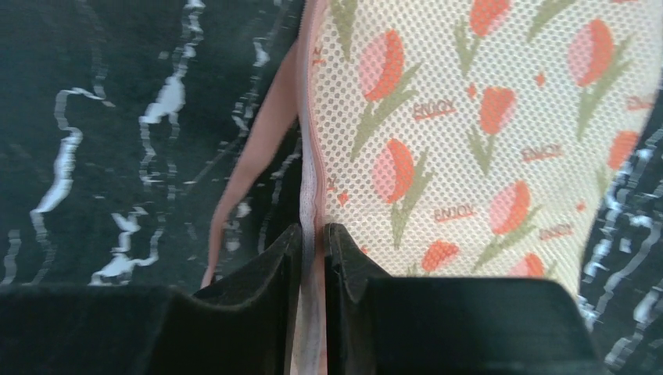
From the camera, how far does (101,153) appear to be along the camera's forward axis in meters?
0.171

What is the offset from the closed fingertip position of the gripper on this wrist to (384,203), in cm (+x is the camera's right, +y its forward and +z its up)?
(3.4, 1.6, 1.1)

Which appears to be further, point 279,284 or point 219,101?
point 219,101

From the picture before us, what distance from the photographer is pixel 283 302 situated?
8.1 centimetres

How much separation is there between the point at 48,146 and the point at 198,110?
0.075 metres

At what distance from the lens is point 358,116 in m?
0.152

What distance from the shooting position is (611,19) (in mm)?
163

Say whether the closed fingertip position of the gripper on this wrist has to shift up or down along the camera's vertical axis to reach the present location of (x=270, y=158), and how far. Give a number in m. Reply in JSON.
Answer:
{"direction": "up", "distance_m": 0.035}

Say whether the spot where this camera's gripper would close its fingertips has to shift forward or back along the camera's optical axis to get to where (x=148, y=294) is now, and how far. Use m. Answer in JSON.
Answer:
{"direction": "back", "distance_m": 0.117}

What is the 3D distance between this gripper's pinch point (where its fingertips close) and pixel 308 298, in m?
0.034

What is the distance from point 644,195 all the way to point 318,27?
25.6 cm

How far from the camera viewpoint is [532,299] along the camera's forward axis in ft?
0.108

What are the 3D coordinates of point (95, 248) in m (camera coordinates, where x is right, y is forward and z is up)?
(-0.128, 0.182, -0.031)

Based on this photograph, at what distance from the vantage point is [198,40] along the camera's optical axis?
0.542 ft

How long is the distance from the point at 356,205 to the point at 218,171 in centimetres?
7.8

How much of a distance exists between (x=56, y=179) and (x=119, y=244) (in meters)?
0.045

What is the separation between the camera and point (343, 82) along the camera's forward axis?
0.147 meters

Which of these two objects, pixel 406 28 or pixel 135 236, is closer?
pixel 406 28

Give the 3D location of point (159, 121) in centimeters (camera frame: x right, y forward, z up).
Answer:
(-8.8, 17.2, 3.5)

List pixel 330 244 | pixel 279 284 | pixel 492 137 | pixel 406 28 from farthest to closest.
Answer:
pixel 492 137 > pixel 406 28 > pixel 330 244 > pixel 279 284

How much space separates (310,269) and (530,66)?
0.478ft

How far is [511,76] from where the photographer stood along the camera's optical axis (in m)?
0.165

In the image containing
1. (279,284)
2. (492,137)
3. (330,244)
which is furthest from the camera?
(492,137)

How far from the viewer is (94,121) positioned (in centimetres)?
16.7

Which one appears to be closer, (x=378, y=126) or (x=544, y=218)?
(x=378, y=126)

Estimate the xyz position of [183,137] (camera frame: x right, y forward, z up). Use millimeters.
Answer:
(-77, 176, 28)

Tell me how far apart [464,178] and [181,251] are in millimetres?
158
